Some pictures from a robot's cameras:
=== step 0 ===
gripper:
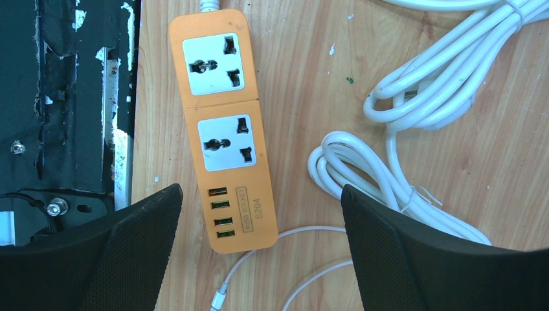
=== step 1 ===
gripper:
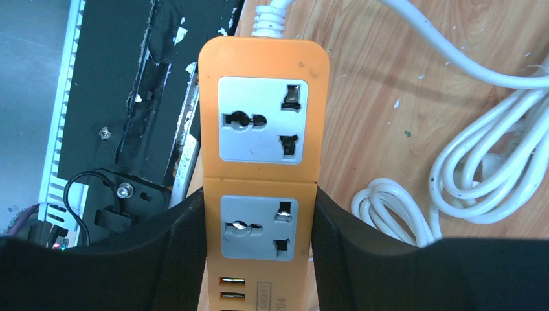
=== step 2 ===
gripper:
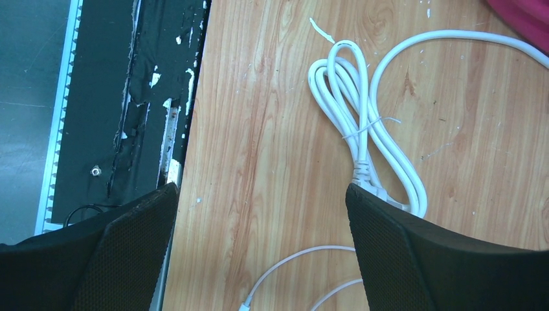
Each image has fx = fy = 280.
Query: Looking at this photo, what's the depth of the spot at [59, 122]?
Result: Maybe 265 mm.
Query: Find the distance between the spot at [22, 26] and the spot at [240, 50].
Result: The distance is about 210 mm.
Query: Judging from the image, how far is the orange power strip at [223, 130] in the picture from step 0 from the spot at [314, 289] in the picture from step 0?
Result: Around 162 mm, point to point.
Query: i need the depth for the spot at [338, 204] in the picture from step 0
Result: I'd estimate 225 mm.
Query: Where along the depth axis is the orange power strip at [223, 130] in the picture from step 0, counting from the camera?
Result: Somewhere near 179 mm.
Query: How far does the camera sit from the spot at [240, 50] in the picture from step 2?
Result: 269 mm, roughly.
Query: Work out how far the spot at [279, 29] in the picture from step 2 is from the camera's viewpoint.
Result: That's 269 mm.
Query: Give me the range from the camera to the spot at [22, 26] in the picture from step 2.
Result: I'd say 266 mm.
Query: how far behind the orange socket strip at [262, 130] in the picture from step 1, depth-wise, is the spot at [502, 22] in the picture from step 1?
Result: About 90 mm.
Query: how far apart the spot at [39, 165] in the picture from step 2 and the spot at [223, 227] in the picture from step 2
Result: It's about 188 mm.
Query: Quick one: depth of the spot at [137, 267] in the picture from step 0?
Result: Roughly 101 mm.
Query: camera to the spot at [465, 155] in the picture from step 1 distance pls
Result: It's about 202 mm away.
